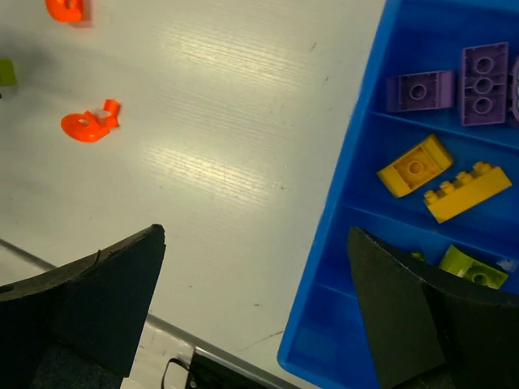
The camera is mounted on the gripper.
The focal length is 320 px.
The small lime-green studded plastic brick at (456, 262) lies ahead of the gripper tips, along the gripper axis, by 2.3 inches.
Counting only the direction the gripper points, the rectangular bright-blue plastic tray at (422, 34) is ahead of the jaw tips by 8.3 inches.
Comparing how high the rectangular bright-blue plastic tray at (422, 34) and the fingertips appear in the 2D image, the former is higher.
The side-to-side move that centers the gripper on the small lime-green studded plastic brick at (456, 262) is 7.3 inches right.
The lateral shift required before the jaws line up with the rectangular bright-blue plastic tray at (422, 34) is 5.7 inches right.
